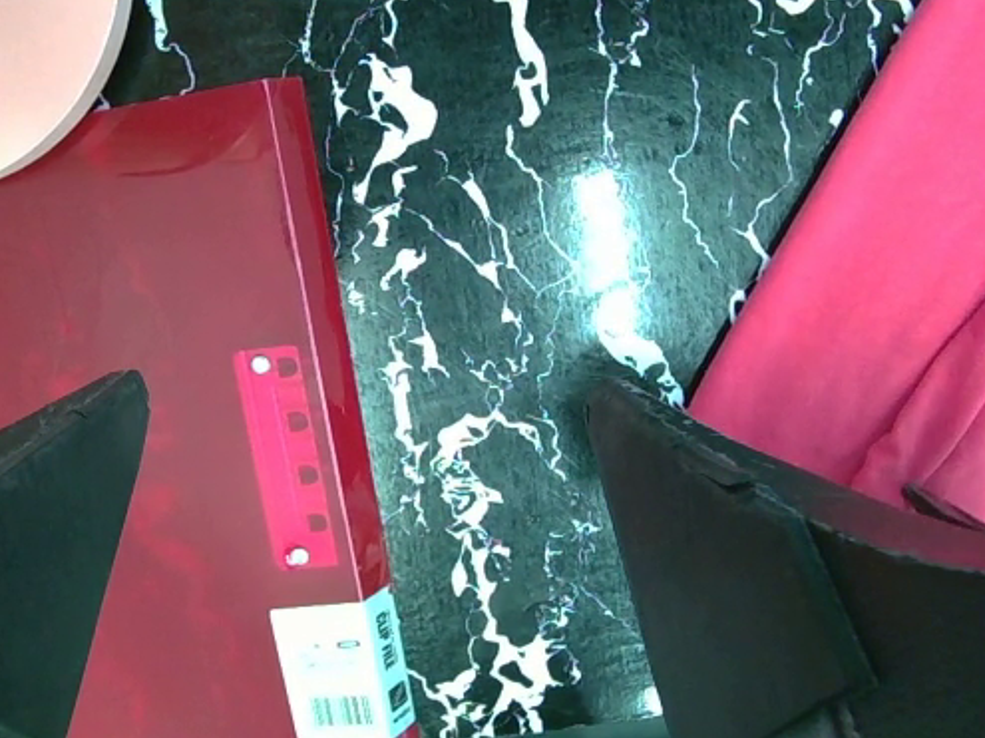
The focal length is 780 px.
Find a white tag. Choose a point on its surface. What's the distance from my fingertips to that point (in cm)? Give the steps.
Where the fingertips would meet: pixel (366, 400), depth ≈ 14.9 cm
White tag: pixel (341, 651), depth ≈ 34.1 cm
Forward = object depth - fingertip depth = 34.1 - 14.9 = 19.2 cm
Right of the fingertips ≈ -1.4 cm
Down from the fingertips ≈ 13.6 cm
Straight-line distance = sqrt(forward^2 + right^2 + down^2) = sqrt(19.2^2 + (-1.4)^2 + 13.6^2) = 23.6 cm
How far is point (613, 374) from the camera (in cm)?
32.8
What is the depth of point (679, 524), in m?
0.110
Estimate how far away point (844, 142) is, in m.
0.305
